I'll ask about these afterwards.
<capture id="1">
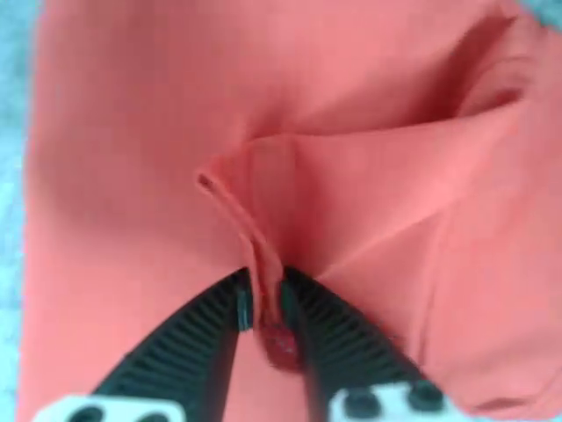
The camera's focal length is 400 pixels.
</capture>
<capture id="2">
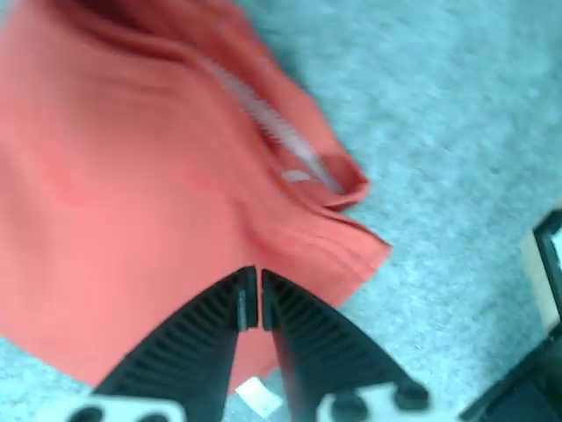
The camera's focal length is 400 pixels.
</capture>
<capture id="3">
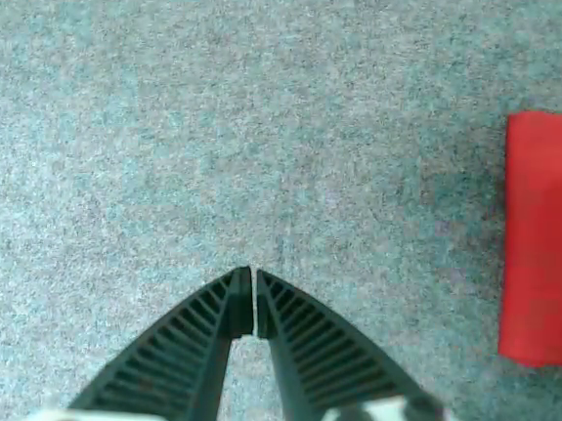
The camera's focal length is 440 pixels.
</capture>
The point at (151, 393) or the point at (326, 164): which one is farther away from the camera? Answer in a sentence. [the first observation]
Comparing how far the point at (151, 393) and the point at (326, 164) are from the camera, the farther is the point at (326, 164).

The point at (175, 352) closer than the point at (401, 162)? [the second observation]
yes

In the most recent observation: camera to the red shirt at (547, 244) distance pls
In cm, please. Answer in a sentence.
Relative to the camera, the red shirt at (547, 244) sits at a depth of 26.1 cm.

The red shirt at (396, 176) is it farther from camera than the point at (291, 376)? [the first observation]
no

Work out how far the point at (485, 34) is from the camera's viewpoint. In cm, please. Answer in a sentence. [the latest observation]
Along the camera's viewing axis, the point at (485, 34) is 30.5 cm out.

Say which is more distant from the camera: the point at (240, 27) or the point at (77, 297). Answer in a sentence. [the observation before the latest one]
Of the two, the point at (240, 27) and the point at (77, 297), the farther is the point at (77, 297).

